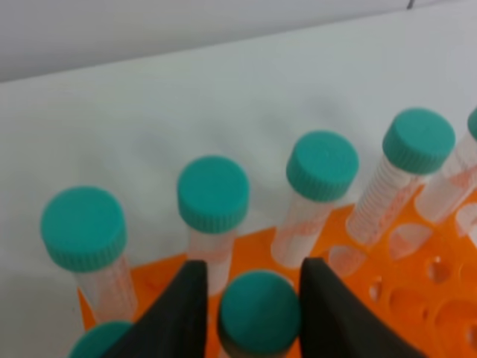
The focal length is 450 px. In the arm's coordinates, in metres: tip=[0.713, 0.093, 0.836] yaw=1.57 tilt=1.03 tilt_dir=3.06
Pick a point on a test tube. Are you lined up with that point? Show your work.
Test tube: at (259, 312)
Where the gripper would land if lowered straight down: (255, 292)
Gap right in the image ≈ -0.001 m
Gap up in the image ≈ -0.011 m
Image right, in the arm's axes = (cos(yaw), sin(yaw)) = (cos(1.57), sin(1.57)) = (0.001, 1.000)
Image up, in the arm's axes = (-sin(yaw), cos(yaw)) = (-1.000, 0.001)
Move = gap right × image right + gap up × image up = -0.001 × (0.001, 1.000) + (-0.011) × (-1.000, 0.001) = (0.011, -0.001) m
Target = tip + move = (0.713, 0.093) + (0.011, -0.001) = (0.724, 0.092) m
Length of the move = √(0.011² + (-0.001)²) = 0.011 m
Lined up (within 0.02 m)? 0.011 < 0.02, so yes
